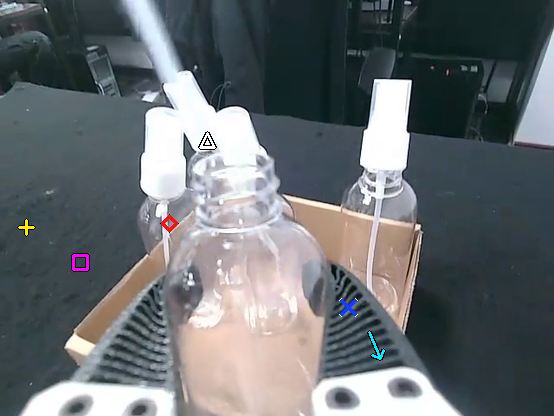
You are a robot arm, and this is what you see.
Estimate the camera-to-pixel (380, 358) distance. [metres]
Approximately 0.086 metres.
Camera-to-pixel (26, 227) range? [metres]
Approximately 0.331 metres.
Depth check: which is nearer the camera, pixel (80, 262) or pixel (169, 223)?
Pixel (169, 223).
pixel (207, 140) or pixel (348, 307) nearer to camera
Pixel (348, 307).
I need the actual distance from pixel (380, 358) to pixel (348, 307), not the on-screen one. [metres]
Approximately 0.019 metres.
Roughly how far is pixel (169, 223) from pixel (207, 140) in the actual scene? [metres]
Approximately 0.051 metres.
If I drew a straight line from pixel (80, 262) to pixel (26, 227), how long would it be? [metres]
Approximately 0.075 metres.
